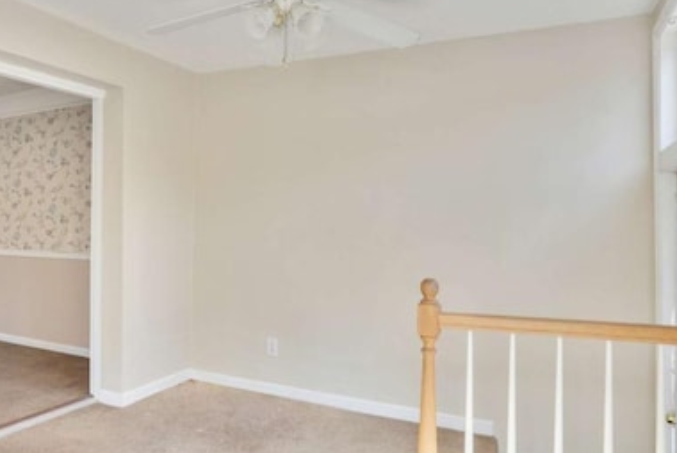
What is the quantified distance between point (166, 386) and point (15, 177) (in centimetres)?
262

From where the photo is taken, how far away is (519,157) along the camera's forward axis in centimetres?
340

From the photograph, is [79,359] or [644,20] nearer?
[644,20]

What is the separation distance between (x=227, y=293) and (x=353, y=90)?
1713 mm

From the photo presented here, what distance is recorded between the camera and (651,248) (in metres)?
3.18

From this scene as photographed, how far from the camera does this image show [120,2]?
2799 mm

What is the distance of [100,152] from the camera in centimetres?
359

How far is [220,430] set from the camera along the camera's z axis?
10.7 feet

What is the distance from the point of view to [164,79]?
153 inches

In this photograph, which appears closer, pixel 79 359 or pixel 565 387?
pixel 565 387

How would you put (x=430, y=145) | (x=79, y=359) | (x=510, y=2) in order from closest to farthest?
(x=510, y=2)
(x=430, y=145)
(x=79, y=359)

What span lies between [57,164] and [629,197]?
4274 mm

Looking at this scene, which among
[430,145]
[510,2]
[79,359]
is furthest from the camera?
[79,359]

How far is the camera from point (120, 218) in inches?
140

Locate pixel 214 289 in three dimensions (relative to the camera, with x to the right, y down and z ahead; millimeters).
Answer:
(-941, 474, 4166)

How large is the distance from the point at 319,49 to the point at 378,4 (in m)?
0.77

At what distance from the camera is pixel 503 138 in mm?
3424

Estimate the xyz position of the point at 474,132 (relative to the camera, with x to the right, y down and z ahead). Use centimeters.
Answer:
(79, -56, 348)

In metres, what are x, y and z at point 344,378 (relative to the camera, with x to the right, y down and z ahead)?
(0.02, 1.00, 3.78)

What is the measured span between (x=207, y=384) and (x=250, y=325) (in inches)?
22.0

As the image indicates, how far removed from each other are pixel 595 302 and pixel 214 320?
2484 mm

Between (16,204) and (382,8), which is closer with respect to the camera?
(382,8)

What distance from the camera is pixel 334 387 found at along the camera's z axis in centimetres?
381
